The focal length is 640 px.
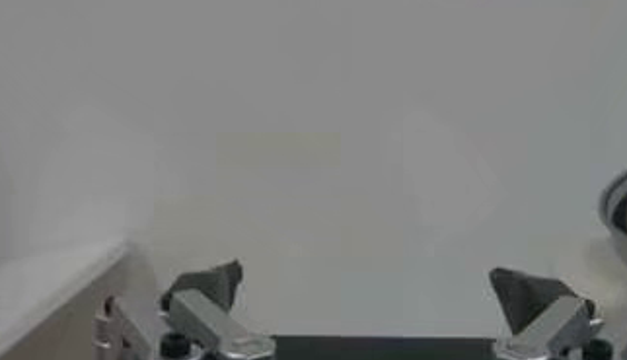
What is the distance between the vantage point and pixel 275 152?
2.311 feet

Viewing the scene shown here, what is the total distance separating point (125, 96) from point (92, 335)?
0.951 feet

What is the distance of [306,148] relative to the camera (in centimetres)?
69.8

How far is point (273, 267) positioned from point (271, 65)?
226mm

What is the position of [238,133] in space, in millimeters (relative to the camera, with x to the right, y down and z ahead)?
(-81, -52, 707)

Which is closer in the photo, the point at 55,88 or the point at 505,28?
the point at 505,28

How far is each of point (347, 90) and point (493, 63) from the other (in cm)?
15.4

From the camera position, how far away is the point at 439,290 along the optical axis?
27.91 inches

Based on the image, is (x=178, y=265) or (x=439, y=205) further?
(x=178, y=265)

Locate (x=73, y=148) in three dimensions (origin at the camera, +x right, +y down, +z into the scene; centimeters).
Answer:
(-27.4, -3.7, 74.3)

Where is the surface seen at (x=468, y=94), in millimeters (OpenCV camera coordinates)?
(162, -89, 655)

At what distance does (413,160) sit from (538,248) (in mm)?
162

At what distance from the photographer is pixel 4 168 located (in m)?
0.762

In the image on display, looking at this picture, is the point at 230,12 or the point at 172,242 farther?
the point at 172,242

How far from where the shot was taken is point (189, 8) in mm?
686

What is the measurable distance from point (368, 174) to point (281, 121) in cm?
11.0

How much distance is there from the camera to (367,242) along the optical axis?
710 mm

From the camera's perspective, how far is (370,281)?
0.719 metres

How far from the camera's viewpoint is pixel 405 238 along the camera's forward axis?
0.701 meters

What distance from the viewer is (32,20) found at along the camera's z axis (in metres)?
0.720

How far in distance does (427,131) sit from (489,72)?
8.8 centimetres
